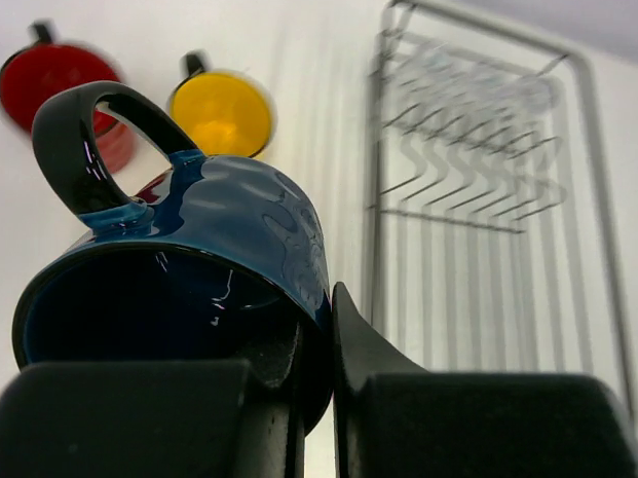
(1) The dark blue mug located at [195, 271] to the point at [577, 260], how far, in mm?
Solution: ~528 millimetres
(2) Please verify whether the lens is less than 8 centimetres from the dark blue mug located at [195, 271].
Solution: no
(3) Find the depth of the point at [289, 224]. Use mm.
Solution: ~130 millimetres
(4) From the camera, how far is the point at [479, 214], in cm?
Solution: ~49.0 centimetres
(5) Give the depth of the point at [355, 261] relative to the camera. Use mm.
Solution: ~433 millimetres
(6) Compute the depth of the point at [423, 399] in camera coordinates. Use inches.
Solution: ~1.3 inches
